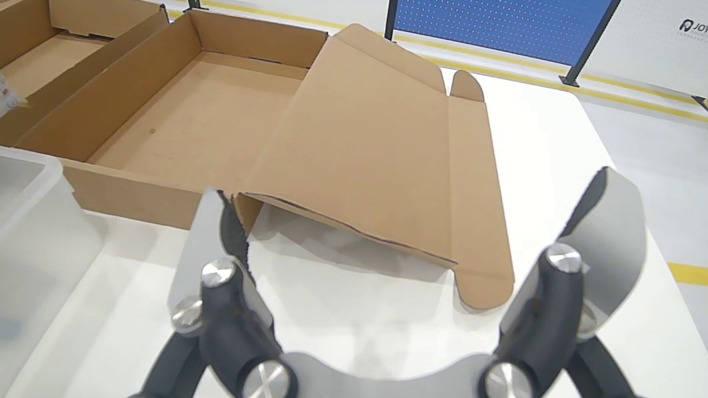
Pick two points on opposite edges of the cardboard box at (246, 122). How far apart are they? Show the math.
Physical size ≈ 48.1 cm
Opposite edges: (89, 82), (498, 187)
Size in pixels = √((498 - 89)² + (187 - 82)²) = 422 px
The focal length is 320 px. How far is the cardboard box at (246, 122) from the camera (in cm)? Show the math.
Depth = focal length · physical size / size in pixels = 320 · 48.1 / 422 = 36.5 cm
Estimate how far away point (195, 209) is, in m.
0.27
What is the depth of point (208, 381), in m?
0.22
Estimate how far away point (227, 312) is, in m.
0.07
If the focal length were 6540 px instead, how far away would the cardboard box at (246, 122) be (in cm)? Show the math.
Depth = focal length · physical size / size in pixels = 6540 · 48.1 / 422 = 745.4 cm
